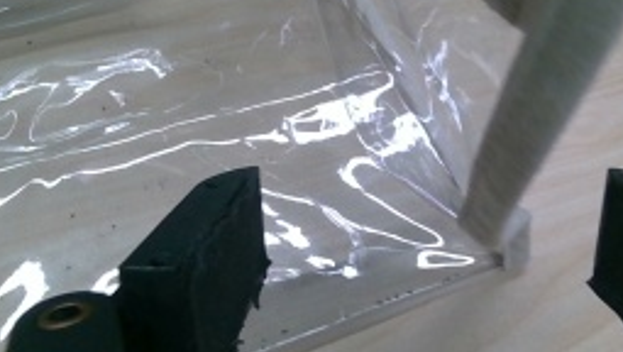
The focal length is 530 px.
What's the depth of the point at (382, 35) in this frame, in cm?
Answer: 24.4 cm
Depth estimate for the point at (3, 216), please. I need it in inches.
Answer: 8.1 in
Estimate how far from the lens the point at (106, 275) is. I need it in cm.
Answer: 19.2 cm
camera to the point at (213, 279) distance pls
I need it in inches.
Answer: 3.1 in
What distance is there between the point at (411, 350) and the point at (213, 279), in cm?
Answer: 11.8 cm
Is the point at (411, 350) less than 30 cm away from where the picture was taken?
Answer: yes
